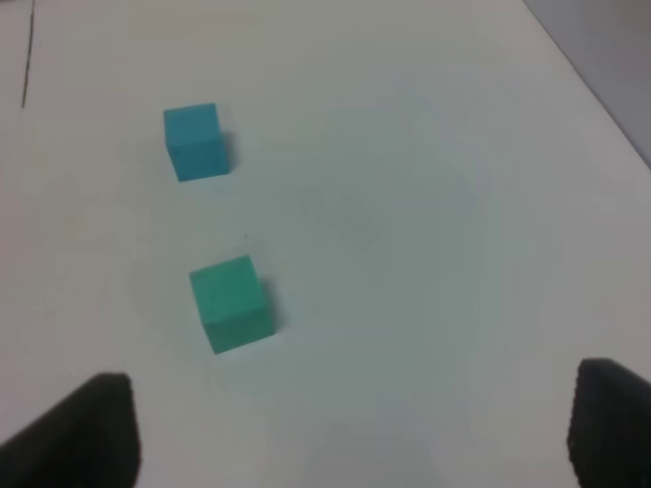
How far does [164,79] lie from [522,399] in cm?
38.6

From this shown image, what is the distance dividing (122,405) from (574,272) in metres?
0.356

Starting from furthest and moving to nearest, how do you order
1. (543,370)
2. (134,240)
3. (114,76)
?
(114,76), (134,240), (543,370)

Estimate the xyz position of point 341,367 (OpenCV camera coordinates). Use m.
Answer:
(0.008, 0.073, 0.366)

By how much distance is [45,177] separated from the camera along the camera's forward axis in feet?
1.530

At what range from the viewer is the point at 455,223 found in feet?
1.423

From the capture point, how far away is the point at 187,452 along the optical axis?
0.336 m

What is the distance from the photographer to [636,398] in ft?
0.328

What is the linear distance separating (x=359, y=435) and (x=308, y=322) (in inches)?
3.04

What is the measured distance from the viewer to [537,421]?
345 mm

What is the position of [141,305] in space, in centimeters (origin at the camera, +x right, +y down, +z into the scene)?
(-11.8, 3.9, 39.5)

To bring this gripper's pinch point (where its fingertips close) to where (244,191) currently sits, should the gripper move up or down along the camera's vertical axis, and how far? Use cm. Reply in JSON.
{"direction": "up", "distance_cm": 6.9}

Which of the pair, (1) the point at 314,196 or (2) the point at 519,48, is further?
(2) the point at 519,48

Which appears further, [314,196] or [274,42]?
[274,42]

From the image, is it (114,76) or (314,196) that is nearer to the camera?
(314,196)

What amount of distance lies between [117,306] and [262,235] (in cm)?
10.5

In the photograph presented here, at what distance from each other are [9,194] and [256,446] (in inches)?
10.61

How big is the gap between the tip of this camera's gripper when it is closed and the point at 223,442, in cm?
24.0

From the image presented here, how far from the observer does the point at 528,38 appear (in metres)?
0.568

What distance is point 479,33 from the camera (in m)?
0.573

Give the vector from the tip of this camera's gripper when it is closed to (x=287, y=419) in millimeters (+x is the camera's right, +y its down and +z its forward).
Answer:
(-25, 68, 227)

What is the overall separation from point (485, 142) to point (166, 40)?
11.98 inches

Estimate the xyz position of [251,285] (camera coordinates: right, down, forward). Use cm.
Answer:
(-4.4, 2.3, 35.5)

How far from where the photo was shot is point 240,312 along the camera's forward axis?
346mm

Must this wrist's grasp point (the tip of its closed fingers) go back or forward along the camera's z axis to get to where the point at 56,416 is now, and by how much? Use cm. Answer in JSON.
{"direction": "back", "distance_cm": 2.5}

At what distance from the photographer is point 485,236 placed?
1.399 ft

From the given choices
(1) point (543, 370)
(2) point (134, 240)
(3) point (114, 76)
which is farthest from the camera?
(3) point (114, 76)
